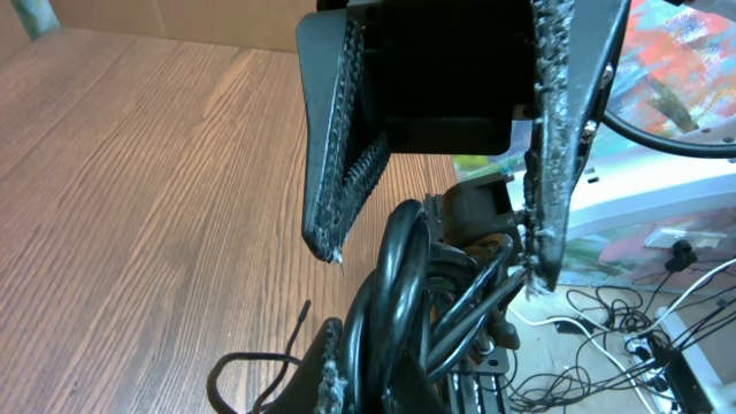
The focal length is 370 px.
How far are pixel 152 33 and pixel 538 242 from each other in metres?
0.928

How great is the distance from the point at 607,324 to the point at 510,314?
15.45 inches

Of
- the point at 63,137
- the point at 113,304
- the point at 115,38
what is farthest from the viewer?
the point at 115,38

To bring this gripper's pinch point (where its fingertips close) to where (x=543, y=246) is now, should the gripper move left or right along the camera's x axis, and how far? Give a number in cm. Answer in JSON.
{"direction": "right", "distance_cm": 4.2}

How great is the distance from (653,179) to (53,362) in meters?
0.554

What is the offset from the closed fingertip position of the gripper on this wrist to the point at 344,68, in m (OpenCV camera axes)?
(-0.007, -0.078, 0.023)

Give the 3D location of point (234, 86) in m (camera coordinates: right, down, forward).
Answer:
(-0.253, -0.226, 0.697)

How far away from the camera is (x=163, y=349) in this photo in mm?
378

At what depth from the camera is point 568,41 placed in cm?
9.4

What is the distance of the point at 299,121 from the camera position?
64.8cm

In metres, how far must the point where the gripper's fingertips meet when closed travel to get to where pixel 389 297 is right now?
0.029

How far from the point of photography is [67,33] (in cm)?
75.0

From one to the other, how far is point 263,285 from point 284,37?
56.8 cm

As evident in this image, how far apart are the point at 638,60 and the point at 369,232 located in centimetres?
76.8

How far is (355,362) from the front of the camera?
0.067 metres

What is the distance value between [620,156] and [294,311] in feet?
1.144

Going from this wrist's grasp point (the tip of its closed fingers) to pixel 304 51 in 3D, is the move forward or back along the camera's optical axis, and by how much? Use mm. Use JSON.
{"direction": "forward", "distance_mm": 26}

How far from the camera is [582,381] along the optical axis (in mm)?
1262

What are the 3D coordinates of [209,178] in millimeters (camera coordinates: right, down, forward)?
(-229, -42, 537)

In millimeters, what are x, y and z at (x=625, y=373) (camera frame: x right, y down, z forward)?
(880, 569, 1271)

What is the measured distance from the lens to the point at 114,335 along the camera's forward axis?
38.1 cm

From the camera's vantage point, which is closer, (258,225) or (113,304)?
(113,304)

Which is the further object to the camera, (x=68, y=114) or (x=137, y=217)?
(x=68, y=114)

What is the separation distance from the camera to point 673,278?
4.601 ft

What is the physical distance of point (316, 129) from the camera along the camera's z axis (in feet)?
0.361

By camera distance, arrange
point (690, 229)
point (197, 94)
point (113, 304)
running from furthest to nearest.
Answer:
point (690, 229)
point (197, 94)
point (113, 304)
